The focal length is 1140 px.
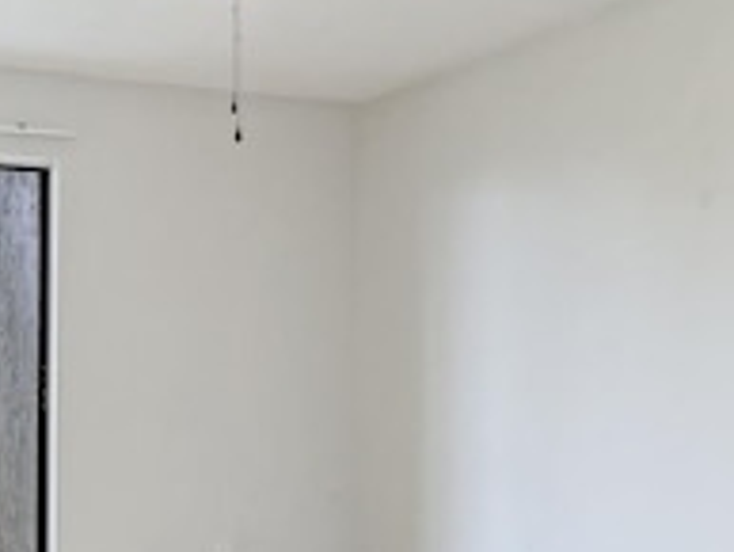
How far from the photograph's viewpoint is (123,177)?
4946 millimetres

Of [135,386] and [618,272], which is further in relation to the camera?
[135,386]

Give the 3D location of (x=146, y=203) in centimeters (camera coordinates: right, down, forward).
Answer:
(-99, -32, 500)

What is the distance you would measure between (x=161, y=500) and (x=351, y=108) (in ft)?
6.71

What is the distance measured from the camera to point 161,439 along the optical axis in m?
4.97

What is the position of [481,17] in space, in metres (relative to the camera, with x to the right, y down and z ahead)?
(0.38, -0.89, 4.09)

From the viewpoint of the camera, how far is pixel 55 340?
4.76 metres

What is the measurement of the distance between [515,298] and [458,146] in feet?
2.44

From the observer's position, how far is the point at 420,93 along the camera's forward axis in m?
5.08

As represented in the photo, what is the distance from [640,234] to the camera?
12.7 feet

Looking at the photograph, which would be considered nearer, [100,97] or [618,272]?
[618,272]

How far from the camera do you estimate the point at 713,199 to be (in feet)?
11.9

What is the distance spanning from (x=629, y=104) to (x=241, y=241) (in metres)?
1.97

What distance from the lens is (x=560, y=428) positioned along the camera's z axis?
4.17m

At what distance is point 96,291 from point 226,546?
4.26ft

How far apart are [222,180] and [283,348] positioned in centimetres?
82

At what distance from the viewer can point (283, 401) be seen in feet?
17.3

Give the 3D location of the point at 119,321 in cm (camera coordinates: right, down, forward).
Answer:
(-109, 20, 490)

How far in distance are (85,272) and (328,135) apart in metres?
1.36

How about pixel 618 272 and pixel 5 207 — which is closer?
pixel 618 272

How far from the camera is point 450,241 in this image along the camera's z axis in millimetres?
4823
